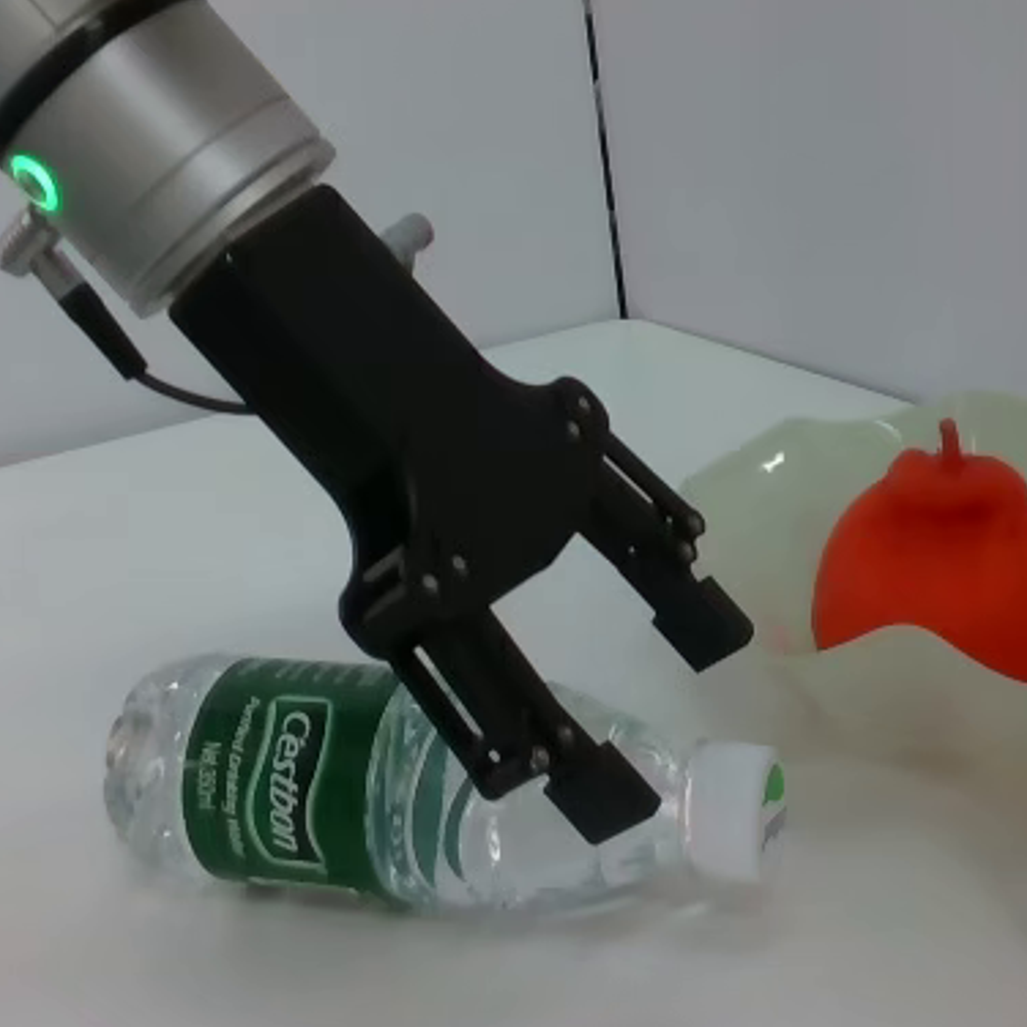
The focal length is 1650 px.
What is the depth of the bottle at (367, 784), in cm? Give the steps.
Real size ≈ 18.0 cm
Opposite edges: (107, 751), (776, 836)
Apparent size = sqrt((776 - 107)^2 + (836 - 751)^2) = 674 px
Distance = focal length * real size / apparent size = 1650 * 18.0 / 674 = 44.1 cm
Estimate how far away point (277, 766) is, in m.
0.42
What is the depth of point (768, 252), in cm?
86.9
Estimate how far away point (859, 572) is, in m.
0.50
